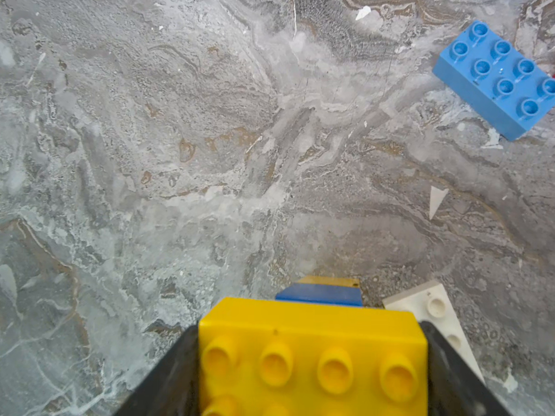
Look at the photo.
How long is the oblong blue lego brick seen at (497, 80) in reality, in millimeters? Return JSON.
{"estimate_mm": 63}
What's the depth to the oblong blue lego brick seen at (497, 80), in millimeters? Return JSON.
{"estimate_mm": 177}
